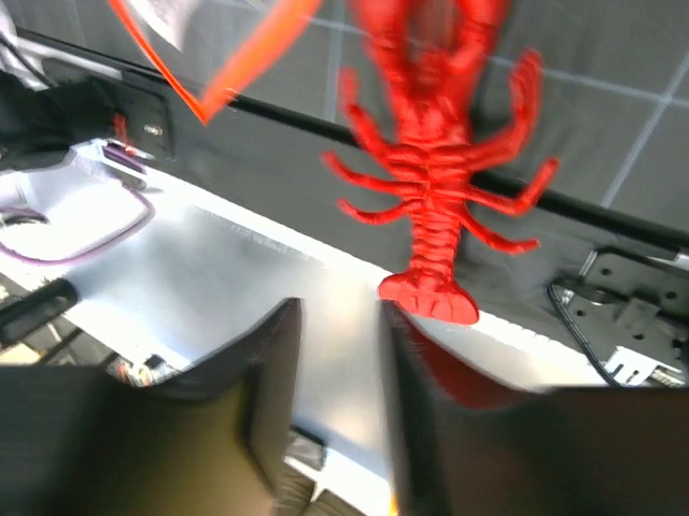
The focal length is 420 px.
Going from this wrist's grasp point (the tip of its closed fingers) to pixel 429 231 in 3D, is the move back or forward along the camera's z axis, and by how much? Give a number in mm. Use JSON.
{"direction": "forward", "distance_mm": 158}

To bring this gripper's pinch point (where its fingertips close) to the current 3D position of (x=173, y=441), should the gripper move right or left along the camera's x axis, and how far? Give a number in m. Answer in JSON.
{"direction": "left", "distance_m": 0.019}

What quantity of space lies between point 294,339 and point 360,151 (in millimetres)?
233

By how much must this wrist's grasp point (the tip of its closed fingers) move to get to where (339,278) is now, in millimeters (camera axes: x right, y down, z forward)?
(-4, 4, 283)

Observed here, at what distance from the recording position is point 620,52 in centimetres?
23.4

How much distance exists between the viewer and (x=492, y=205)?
0.28 metres

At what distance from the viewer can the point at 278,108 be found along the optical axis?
0.37 meters

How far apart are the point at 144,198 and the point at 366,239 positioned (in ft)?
1.01

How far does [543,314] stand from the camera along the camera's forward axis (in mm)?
337

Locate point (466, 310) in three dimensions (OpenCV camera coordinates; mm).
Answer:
(93, 40, 325)

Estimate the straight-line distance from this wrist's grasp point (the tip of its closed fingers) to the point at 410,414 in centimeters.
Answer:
6.0

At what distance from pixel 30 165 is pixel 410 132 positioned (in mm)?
361

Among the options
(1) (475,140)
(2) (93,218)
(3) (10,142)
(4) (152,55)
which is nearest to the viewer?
(1) (475,140)

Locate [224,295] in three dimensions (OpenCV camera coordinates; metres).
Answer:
(-0.160, 0.049, 0.554)

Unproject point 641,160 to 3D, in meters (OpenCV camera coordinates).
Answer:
(0.180, -0.059, 0.255)

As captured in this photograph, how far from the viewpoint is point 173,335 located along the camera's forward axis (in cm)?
69.8

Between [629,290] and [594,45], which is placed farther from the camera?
[629,290]

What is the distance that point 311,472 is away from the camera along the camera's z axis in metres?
0.70

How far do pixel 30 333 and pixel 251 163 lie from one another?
2.023ft

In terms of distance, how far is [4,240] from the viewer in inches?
34.35

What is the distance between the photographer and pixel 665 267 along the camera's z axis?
0.871 feet

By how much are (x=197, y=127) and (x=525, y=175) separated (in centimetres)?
31.3

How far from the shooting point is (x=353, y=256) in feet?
1.33

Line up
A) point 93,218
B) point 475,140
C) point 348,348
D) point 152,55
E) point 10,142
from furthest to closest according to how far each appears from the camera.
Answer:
point 93,218 > point 348,348 > point 152,55 > point 10,142 > point 475,140

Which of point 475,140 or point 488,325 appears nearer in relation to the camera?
point 475,140

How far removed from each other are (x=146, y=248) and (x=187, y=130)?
9.21 inches

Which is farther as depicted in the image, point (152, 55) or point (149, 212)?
point (149, 212)
